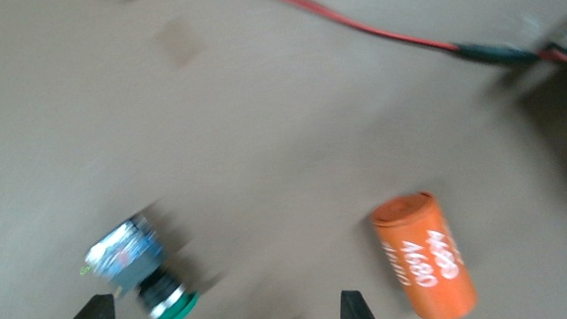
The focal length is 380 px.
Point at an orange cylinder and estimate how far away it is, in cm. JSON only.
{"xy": [426, 257], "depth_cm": 25.0}
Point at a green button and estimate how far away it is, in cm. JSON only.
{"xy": [161, 288], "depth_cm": 26.2}
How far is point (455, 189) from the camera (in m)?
0.290
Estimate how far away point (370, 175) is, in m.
0.286
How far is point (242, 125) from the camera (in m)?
0.278
